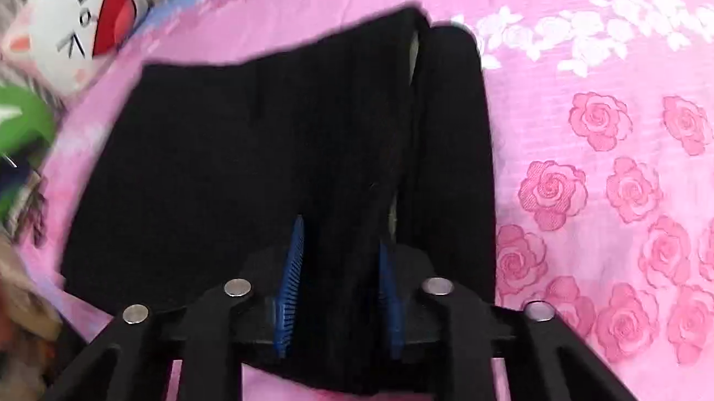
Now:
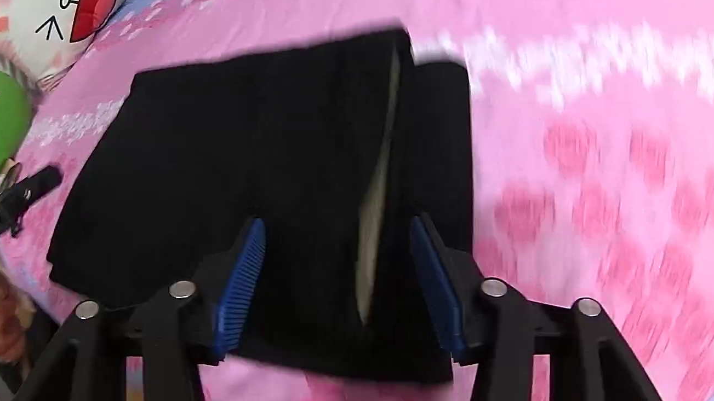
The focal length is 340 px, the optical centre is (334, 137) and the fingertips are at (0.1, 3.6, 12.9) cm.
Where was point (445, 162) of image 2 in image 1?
[463, 141]
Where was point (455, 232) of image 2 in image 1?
[474, 219]
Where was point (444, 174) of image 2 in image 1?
[462, 154]
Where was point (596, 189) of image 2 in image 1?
[630, 163]
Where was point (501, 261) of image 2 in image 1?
[528, 247]
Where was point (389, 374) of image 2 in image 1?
[395, 381]
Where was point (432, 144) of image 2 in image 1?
[447, 123]
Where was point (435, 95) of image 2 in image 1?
[449, 75]
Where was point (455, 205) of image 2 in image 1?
[471, 190]
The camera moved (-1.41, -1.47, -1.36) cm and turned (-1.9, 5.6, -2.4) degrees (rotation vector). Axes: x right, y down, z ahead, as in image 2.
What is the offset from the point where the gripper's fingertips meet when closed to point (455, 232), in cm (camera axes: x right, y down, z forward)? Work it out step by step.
In image 1: (474, 219)
Lens distortion: small
Without the rotation = (474, 219) rotated by (1.9, -5.6, 2.4) degrees = (433, 209)
Shift in y = 209 - 232 = -23 px
Pixels from centre = 209 - 137 = 72 px
Depth = (focal length * move down - pixels from centre * move ahead) / shift = (340 * (-1.47) - 72 * (-1.36)) / (-23) = (-499.8 - (-97.92)) / (-23) = -401.88 / (-23) = 17.5 cm
Right of the camera ~ 6.8 cm
Down from the camera ~ 5.3 cm
From the fingertips = (right, down, depth) - fingertips = (6.8, 5.3, 17.5) - (0.1, 3.6, 12.9) = (6.7, 1.7, 4.6) cm
Between the fingers? no
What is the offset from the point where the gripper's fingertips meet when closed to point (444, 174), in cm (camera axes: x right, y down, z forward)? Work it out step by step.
In image 1: (462, 154)
Lens distortion: small
Without the rotation = (462, 154) rotated by (1.9, -5.6, 2.4) degrees = (425, 147)
Shift in y = 147 - 174 = -27 px
Pixels from centre = 147 - 137 = 10 px
Depth = (focal length * move down - pixels from centre * move ahead) / shift = (340 * (-1.47) - 10 * (-1.36)) / (-27) = (-499.8 - (-13.6)) / (-27) = -486.2 / (-27) = 18.0 cm
Right of the camera ~ 6.1 cm
Down from the camera ~ 2.1 cm
From the fingertips = (right, down, depth) - fingertips = (6.1, 2.1, 18.0) - (0.1, 3.6, 12.9) = (6.0, -1.5, 5.1) cm
Between the fingers? no
